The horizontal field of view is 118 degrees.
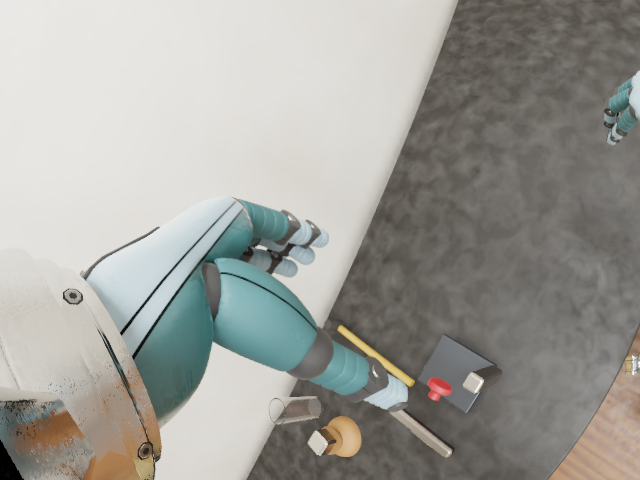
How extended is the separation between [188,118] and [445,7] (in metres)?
0.860

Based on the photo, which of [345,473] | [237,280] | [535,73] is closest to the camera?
[237,280]

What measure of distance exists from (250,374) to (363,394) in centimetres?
74.4

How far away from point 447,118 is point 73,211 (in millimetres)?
824

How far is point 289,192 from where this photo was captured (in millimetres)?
657

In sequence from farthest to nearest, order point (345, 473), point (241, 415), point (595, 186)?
point (241, 415) > point (345, 473) > point (595, 186)

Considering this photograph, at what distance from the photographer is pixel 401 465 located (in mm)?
532

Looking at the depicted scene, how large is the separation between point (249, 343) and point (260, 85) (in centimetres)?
57.1

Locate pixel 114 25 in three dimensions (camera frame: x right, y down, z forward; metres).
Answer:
(-0.338, -0.353, 0.348)

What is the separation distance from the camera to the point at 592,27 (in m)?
0.407

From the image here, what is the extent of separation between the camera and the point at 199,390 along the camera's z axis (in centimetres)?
67.6

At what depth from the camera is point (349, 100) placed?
66.6cm

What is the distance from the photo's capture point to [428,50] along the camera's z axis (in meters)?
0.758

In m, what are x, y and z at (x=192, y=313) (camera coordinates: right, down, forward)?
(-0.029, 0.017, 0.065)

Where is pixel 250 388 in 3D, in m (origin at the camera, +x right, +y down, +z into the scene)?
(-0.190, 0.405, 0.772)

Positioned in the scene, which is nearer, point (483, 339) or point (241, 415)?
point (483, 339)

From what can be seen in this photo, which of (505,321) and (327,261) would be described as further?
(327,261)

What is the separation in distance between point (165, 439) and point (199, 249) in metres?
0.878

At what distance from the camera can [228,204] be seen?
11.0 cm

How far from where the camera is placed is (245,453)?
0.854 meters

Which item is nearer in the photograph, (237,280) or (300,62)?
(237,280)

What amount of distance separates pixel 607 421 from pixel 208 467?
1530 mm

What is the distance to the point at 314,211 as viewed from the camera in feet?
2.333
